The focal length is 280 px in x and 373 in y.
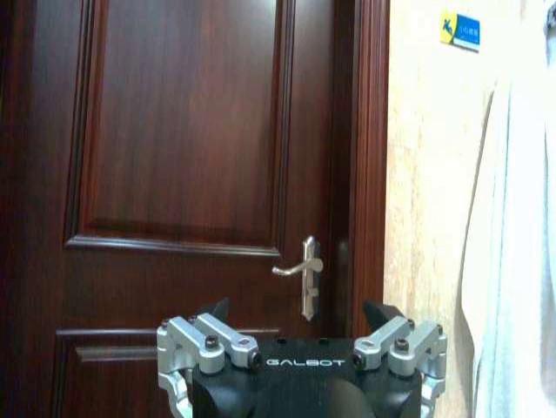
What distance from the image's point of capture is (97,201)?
1.952 feet

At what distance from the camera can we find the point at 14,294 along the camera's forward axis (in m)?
0.55

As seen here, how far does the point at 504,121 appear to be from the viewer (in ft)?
2.33

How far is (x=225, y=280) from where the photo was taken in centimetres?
64.3

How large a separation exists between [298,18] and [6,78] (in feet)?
2.07

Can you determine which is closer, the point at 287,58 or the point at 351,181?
the point at 351,181

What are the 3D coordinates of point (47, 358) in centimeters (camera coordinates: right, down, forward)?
(-44.9, 21.8, 55.7)

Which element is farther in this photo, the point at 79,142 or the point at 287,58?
the point at 287,58

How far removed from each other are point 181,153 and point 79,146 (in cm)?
20.1

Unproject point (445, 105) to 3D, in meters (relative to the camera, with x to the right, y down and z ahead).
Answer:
(0.400, -0.185, 0.671)

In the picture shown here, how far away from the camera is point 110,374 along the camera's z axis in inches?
22.81

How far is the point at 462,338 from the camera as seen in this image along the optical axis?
647 millimetres

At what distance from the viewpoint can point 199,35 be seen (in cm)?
66.1

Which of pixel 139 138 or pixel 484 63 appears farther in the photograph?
pixel 484 63

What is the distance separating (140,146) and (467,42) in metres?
0.80

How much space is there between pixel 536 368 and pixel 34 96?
1233 mm

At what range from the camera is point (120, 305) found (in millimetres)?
593

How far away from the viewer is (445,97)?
26.49 inches

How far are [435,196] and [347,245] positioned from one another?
0.23m

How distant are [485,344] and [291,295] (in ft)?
1.54

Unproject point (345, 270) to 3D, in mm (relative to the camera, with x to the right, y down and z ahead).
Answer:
(150, 101, 619)
